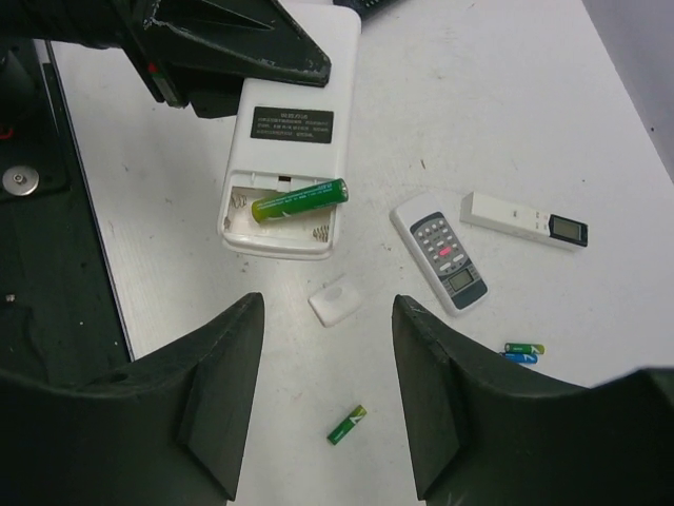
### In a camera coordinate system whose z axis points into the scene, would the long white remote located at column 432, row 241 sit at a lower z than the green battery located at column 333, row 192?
No.

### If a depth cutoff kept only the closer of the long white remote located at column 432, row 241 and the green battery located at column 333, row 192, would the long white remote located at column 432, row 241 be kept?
No.

